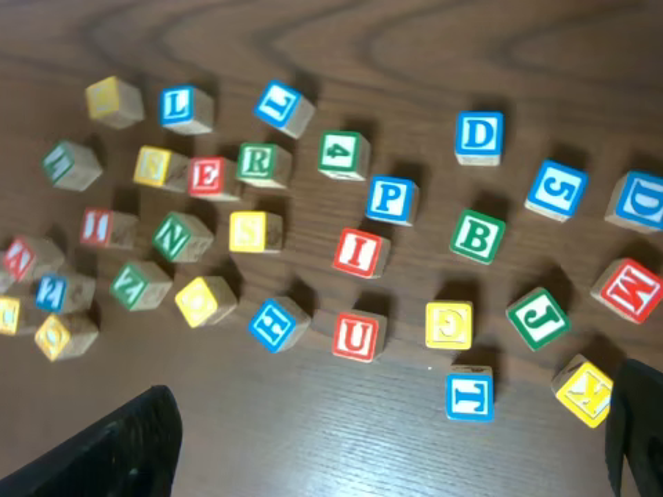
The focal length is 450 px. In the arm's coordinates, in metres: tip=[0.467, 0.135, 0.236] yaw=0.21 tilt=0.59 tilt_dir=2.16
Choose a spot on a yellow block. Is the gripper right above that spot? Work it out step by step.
Yellow block: at (449, 315)
Going straight down, the gripper lands at: (456, 334)
Error right in the picture ≈ -0.005 m
Error up in the picture ≈ 0.012 m
Picture right, in the arm's axes = (cos(yaw), sin(yaw)) = (cos(0.21), sin(0.21)) = (0.978, 0.208)
Picture up, in the arm's axes = (-sin(yaw), cos(yaw)) = (-0.208, 0.978)
Move = error right × picture right + error up × picture up = -0.005 × (0.978, 0.208) + 0.012 × (-0.208, 0.978) = (-0.007, 0.011) m
New position = tip + move = (0.467, 0.135) + (-0.007, 0.011) = (0.460, 0.146) m
Distance to move = √((-0.007)² + 0.011²) = 0.013 m
Lined up (within 0.02 m)? 0.013 < 0.02, so yes
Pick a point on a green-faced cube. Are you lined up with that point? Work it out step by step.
Green-faced cube: at (536, 315)
Going straight down, the gripper lands at: (456, 334)
Error right in the picture ≈ 0.051 m
Error up in the picture ≈ 0.013 m
Picture right, in the arm's axes = (cos(yaw), sin(yaw)) = (cos(0.21), sin(0.21)) = (0.978, 0.208)
Picture up, in the arm's axes = (-sin(yaw), cos(yaw)) = (-0.208, 0.978)
Move = error right × picture right + error up × picture up = 0.051 × (0.978, 0.208) + 0.013 × (-0.208, 0.978) = (0.047, 0.023) m
New position = tip + move = (0.467, 0.135) + (0.047, 0.023) = (0.514, 0.158) m
Distance to move = √(0.047² + 0.023²) = 0.052 m
Lined up (within 0.02 m)? 0.052 ≥ 0.02, so no
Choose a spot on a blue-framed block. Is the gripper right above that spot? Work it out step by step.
Blue-framed block: at (484, 381)
Going straight down, the gripper lands at: (456, 334)
Error right in the picture ≈ 0.017 m
Error up in the picture ≈ -0.031 m
Picture right, in the arm's axes = (cos(yaw), sin(yaw)) = (cos(0.21), sin(0.21)) = (0.978, 0.208)
Picture up, in the arm's axes = (-sin(yaw), cos(yaw)) = (-0.208, 0.978)
Move = error right × picture right + error up × picture up = 0.017 × (0.978, 0.208) + (-0.031) × (-0.208, 0.978) = (0.023, -0.027) m
New position = tip + move = (0.467, 0.135) + (0.023, -0.027) = (0.490, 0.108) m
Distance to move = √(0.023² + (-0.027)²) = 0.035 m
Lined up (within 0.02 m)? 0.035 ≥ 0.02, so no
